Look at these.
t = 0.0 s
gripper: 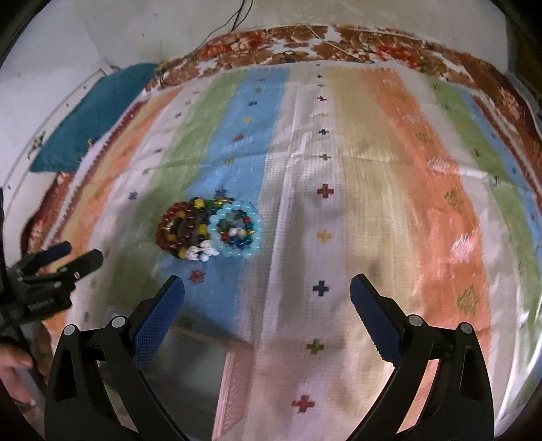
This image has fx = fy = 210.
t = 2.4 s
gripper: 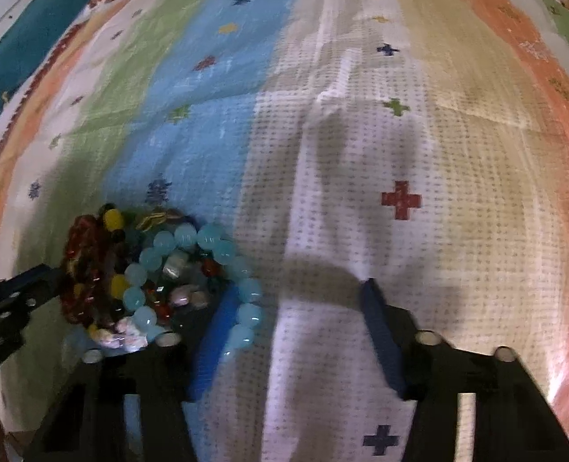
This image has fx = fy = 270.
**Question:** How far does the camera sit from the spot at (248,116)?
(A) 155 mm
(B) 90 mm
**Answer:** (A)

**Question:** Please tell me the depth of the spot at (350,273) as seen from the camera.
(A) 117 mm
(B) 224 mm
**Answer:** (A)

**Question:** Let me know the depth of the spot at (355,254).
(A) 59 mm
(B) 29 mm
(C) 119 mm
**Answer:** (C)

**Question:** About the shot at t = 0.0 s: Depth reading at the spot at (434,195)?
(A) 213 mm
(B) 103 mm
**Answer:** (A)

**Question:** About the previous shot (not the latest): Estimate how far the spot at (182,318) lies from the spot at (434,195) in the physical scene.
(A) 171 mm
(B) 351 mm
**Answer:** (B)

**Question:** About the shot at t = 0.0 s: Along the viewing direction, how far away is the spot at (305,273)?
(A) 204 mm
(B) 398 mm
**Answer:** (A)

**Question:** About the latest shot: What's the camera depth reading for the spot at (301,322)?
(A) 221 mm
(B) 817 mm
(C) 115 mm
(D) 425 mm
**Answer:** (C)

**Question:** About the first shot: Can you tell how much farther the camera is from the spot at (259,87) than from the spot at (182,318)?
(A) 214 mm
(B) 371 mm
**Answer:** (A)

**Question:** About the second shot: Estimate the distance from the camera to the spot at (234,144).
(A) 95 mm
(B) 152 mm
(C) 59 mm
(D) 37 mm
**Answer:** (B)

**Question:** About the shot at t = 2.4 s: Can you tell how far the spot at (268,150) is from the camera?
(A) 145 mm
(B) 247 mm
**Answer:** (A)

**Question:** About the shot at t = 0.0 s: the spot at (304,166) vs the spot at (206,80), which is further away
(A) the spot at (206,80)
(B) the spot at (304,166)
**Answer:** (A)

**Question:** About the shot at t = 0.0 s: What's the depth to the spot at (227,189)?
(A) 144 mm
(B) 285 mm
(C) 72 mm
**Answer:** (B)

